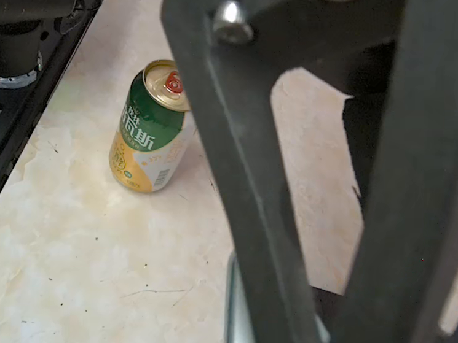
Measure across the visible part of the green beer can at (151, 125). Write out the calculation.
Actual span ≈ 5.5 cm
Edge pixels: (121, 116), (181, 134)
Apparent span = √((181 - 121)² + (134 - 116)²) = 63 px
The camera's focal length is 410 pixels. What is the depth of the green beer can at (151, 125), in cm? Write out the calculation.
Distance = focal length × actual span / apparent span = 410 × 5.5 / 63 = 35.8 cm
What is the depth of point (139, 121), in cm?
33.9
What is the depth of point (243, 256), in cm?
6.8
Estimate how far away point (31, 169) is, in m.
0.370
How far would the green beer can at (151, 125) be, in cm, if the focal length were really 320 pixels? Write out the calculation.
Distance = focal length × actual span / apparent span = 320 × 5.5 / 63 = 27.9 cm
